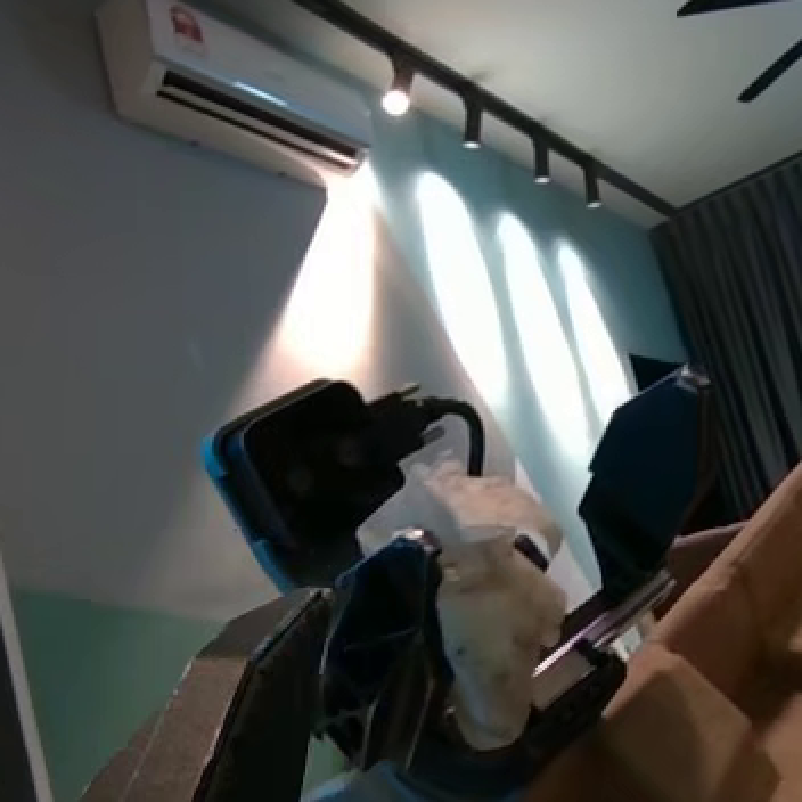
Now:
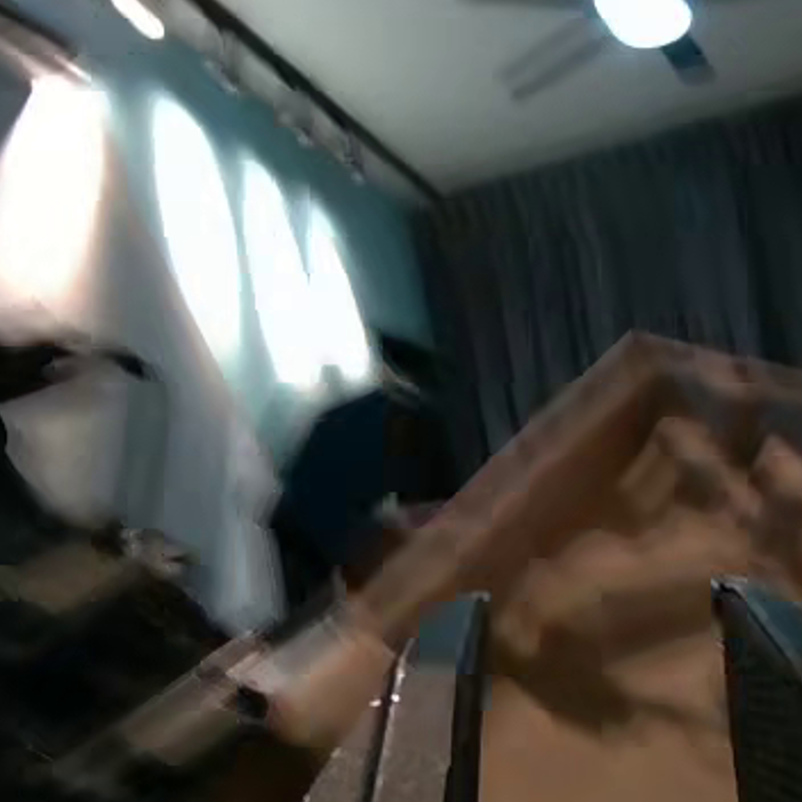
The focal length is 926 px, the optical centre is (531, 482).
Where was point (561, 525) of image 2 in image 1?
out of view
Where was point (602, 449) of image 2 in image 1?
out of view
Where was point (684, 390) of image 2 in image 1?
out of view
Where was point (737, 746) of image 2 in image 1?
on the gripper
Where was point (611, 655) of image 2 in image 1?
out of view
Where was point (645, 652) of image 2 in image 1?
out of view
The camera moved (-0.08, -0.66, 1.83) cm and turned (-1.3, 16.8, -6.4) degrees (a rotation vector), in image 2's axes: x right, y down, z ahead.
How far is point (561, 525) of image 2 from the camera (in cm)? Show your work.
In image 1: out of view, so can't triangulate
Depth ~ 37.2 cm
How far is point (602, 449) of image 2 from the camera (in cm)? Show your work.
In image 1: out of view, so can't triangulate
Depth ~ 40.7 cm
